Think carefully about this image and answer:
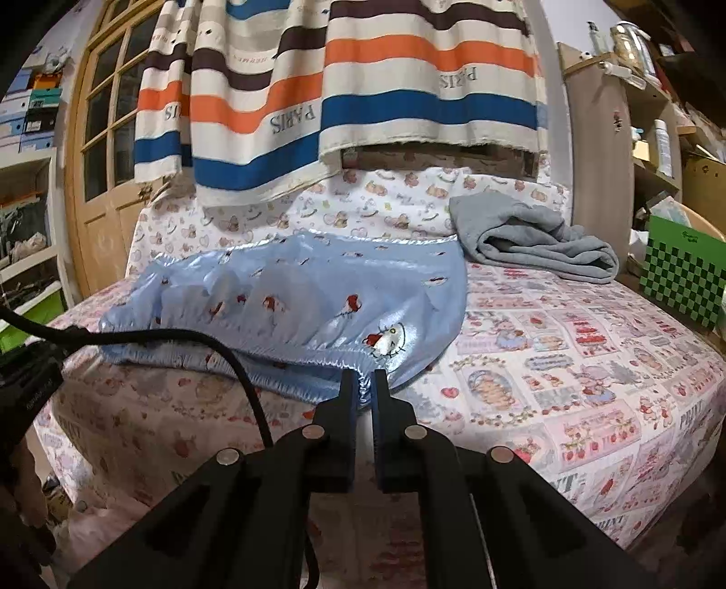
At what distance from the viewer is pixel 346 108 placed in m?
0.413

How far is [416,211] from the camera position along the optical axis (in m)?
0.563

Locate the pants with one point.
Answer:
(294, 299)

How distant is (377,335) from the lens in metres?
0.155

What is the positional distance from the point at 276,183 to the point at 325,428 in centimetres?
54.7

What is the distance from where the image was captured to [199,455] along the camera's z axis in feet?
0.359

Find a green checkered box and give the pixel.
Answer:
[680,281]

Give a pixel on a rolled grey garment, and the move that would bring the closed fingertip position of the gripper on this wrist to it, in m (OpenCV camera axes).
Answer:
[535, 240], offset (0.262, -0.137, 0.231)

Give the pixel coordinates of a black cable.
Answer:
[203, 338]

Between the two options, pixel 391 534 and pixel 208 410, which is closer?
pixel 391 534

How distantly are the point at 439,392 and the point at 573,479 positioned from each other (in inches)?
3.73

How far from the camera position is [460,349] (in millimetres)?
188

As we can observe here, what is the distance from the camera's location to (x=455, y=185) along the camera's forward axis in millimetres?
537

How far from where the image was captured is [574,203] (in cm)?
50.7

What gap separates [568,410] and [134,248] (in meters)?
0.907

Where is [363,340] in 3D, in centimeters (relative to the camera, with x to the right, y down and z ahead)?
(0.0, 1.9, 15.3)

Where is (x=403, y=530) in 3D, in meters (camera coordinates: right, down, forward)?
(0.016, 0.089, 0.083)

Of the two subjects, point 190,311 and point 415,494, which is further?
point 190,311

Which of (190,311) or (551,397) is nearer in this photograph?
(551,397)

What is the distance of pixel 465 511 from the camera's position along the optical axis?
1.79 inches

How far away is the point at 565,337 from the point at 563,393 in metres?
0.071
